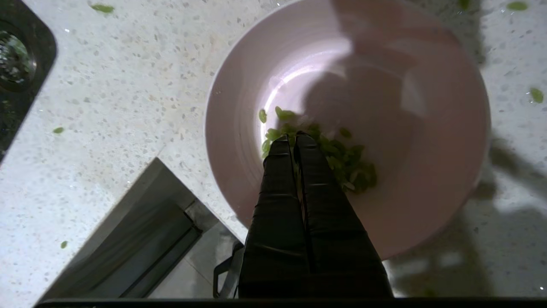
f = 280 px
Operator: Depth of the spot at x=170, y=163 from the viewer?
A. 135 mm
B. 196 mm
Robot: B
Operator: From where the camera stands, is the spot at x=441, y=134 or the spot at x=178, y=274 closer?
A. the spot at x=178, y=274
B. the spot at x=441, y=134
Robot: B
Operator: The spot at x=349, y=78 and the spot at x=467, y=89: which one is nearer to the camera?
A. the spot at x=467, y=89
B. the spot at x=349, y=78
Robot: A
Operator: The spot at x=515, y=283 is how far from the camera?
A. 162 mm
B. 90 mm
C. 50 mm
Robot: A
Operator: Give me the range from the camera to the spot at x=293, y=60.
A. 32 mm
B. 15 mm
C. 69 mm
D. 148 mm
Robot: D
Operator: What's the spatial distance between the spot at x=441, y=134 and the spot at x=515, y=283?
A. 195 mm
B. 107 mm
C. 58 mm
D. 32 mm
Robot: B
